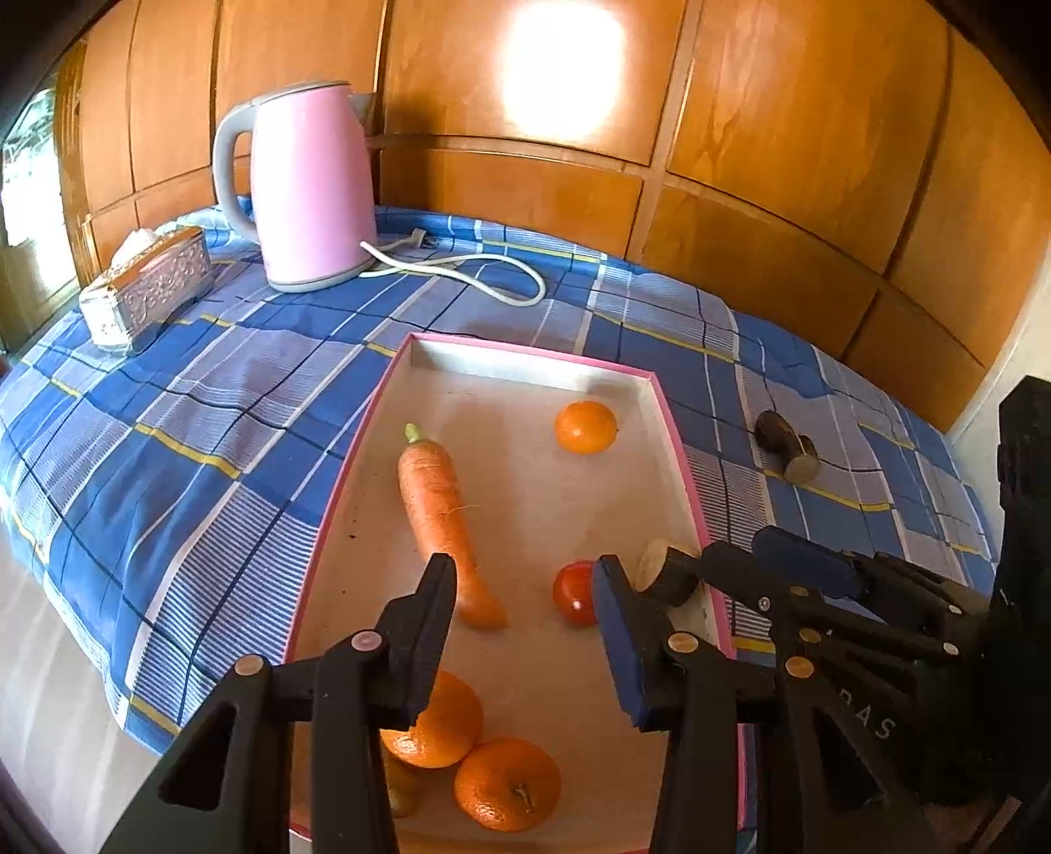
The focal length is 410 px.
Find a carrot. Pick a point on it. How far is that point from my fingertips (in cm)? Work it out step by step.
Where the fingertips would meet: pixel (521, 563), depth ~ 13.1 cm
Carrot: pixel (441, 513), depth ~ 18.1 cm
Ahead = object depth - fingertip depth = 18.1 - 13.1 = 5.0 cm
Right of the fingertips ~ -3.7 cm
Down from the fingertips ~ -0.9 cm
Total distance = sqrt(ahead**2 + right**2 + down**2) = sqrt(5.0**2 + (-3.7)**2 + (-0.9)**2) = 6.3 cm
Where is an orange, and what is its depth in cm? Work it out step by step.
Pixel: (586, 427)
Edges: (554, 427), (618, 427)
Size in the image = 618 - 554 = 64 px
Real size ~ 4.1 cm
Depth = focal length * real size / size in the image = 410 * 4.1 / 64 = 26.3 cm
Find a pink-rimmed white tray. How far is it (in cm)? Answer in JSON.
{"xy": [526, 352], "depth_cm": 28.4}
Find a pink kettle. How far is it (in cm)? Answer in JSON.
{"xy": [309, 191], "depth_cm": 29.9}
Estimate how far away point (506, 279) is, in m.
0.418
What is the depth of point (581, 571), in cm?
17.6
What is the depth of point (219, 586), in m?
0.159
